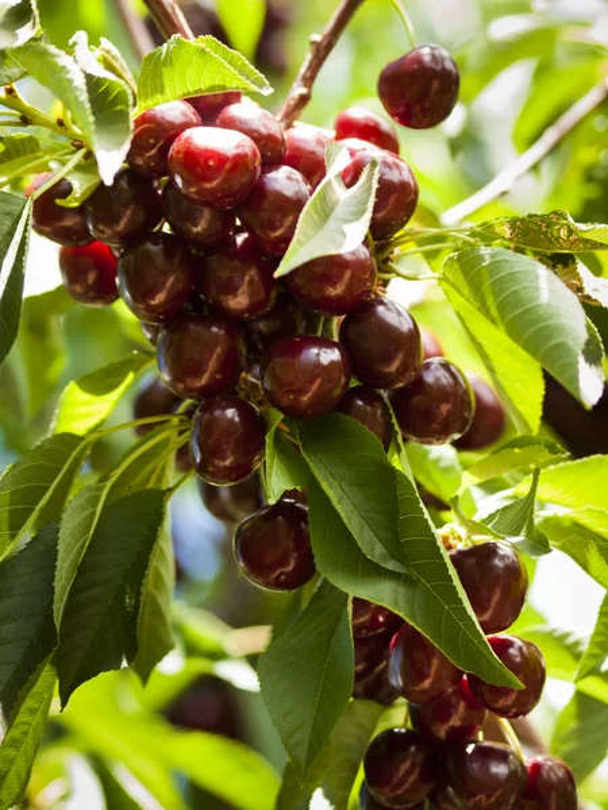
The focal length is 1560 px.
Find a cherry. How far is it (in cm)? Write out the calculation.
Position in the image: (492, 582)
Endpoints: (480, 543), (507, 628)
Apparent size = sqrt((507 - 480)**2 + (628 - 543)**2) = 89 px
Real size ~ 2.5 cm
Depth = focal length * real size / apparent size = 1560 * 2.5 / 89 = 43.8 cm
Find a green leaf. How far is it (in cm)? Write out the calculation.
Position in the image: (310, 675)
Endpoints: (301, 775), (327, 582)
Apparent size = sqrt((327 - 301)**2 + (775 - 582)**2) = 195 px
Real size ~ 5.4 cm
Depth = focal length * real size / apparent size = 1560 * 5.4 / 195 = 43.2 cm
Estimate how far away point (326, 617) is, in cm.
44.5
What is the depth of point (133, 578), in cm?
45.8
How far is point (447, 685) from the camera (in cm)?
45.0
